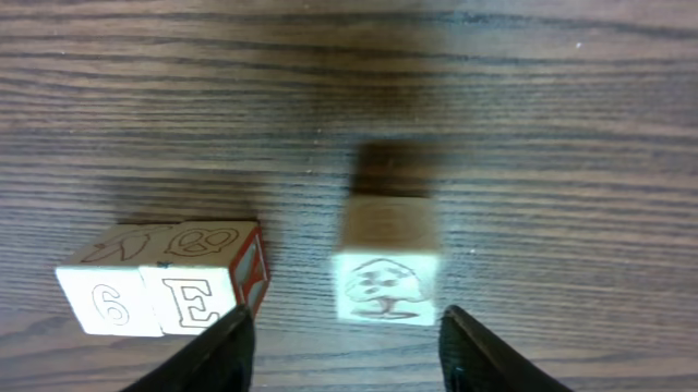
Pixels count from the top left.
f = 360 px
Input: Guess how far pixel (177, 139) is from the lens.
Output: 12.3 centimetres
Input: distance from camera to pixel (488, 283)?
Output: 13.5 centimetres
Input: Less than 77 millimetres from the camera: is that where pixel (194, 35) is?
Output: no
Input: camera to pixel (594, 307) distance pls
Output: 13.4 centimetres
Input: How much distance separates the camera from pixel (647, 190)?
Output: 11.3 centimetres
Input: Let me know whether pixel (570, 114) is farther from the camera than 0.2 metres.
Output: no
